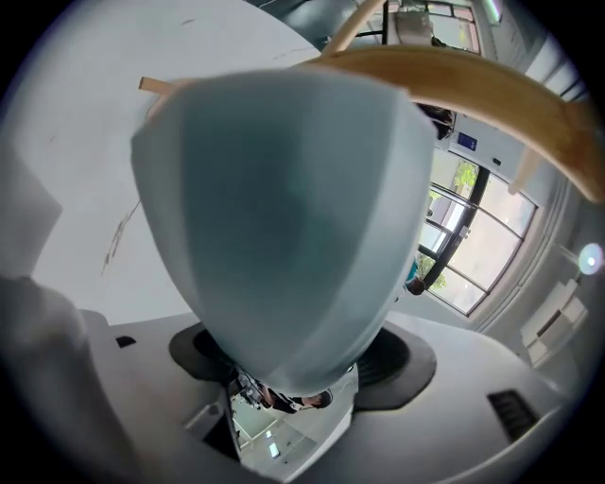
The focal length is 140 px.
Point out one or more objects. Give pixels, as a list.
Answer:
- cup [283,218]
- wooden peg [472,85]

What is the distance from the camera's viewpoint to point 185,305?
0.862 feet
